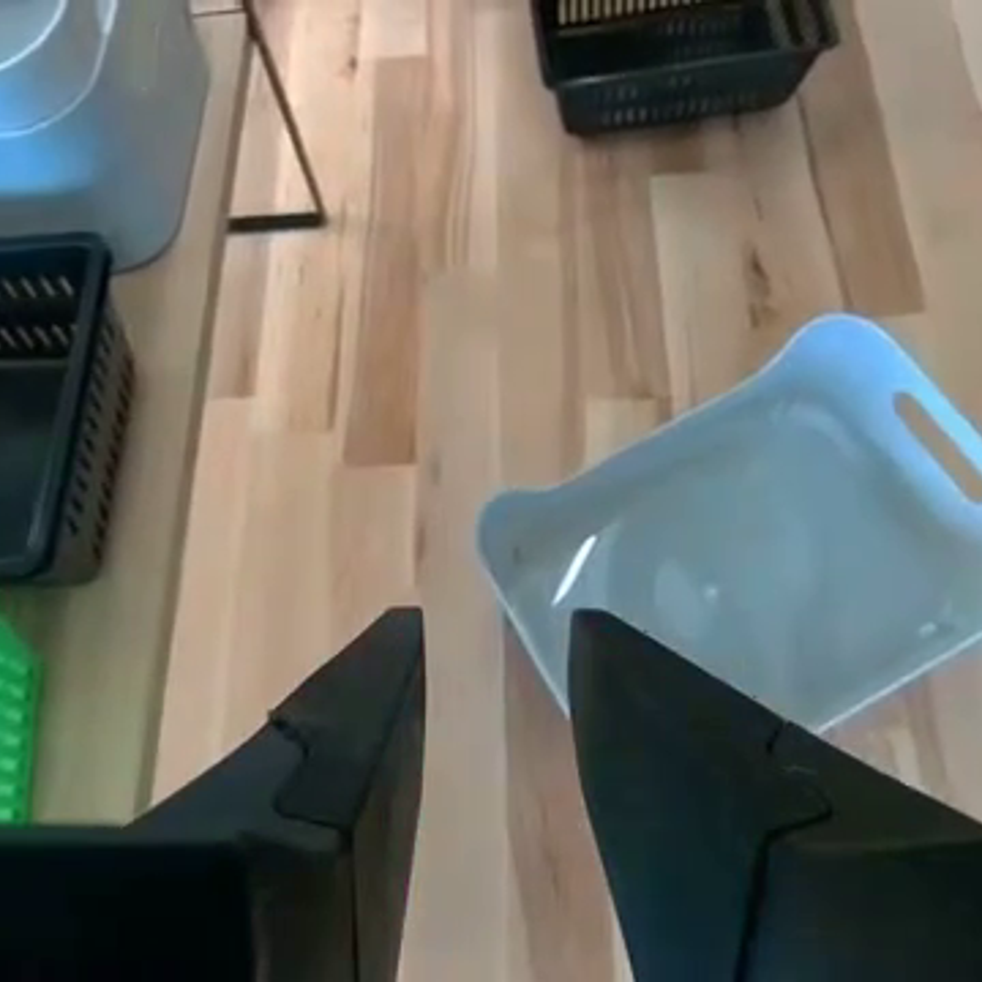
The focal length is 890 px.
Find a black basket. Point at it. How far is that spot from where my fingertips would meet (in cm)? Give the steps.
Where the fingertips would meet: pixel (513, 653), depth ≈ 11.0 cm
Black basket: pixel (726, 58), depth ≈ 46.3 cm
Ahead = object depth - fingertip depth = 46.3 - 11.0 = 35.3 cm
Right of the fingertips ≈ 14.6 cm
Down from the fingertips ≈ -25.2 cm
Straight-line distance = √(ahead² + right² + down²) = √(35.3² + 14.6² + (-25.2)²) = 45.8 cm
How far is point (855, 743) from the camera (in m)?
0.391
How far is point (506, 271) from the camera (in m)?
0.503
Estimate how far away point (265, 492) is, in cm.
47.1
